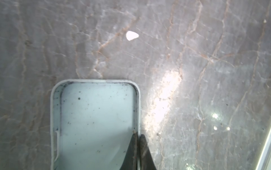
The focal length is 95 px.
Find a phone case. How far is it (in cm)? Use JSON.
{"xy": [97, 117], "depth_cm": 9.2}
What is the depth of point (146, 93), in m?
0.102
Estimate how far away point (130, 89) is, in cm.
9.8
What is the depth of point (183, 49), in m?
0.110
